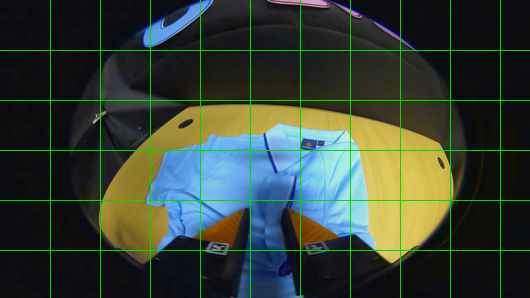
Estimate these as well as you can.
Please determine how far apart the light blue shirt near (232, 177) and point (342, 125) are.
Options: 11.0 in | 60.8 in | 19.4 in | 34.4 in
11.0 in
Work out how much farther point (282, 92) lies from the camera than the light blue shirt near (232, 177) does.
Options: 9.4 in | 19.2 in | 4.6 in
4.6 in
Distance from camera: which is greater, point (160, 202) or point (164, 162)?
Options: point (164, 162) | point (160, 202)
point (164, 162)
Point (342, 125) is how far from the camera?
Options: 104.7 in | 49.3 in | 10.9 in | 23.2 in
10.9 in
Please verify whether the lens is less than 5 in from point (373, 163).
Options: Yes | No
No
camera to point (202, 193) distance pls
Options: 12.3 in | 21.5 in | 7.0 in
7.0 in
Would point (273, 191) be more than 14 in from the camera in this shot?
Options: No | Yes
No
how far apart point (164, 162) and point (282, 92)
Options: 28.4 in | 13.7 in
13.7 in
